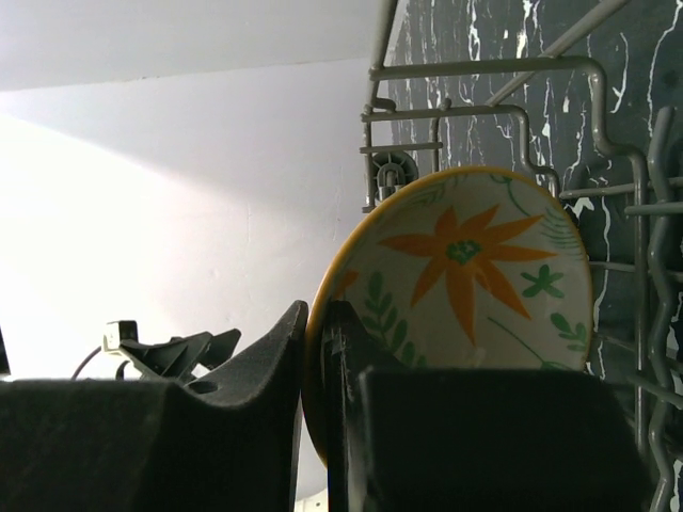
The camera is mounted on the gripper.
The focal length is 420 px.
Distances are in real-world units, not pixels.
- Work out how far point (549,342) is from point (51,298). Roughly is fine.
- 43 inches
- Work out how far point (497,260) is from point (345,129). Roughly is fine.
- 30 inches
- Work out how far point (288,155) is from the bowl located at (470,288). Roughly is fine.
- 31 inches
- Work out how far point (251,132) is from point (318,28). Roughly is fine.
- 11 inches
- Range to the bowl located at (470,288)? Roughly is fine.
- 7 inches
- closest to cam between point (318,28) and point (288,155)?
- point (318,28)
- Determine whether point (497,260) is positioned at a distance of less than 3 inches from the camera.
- nope
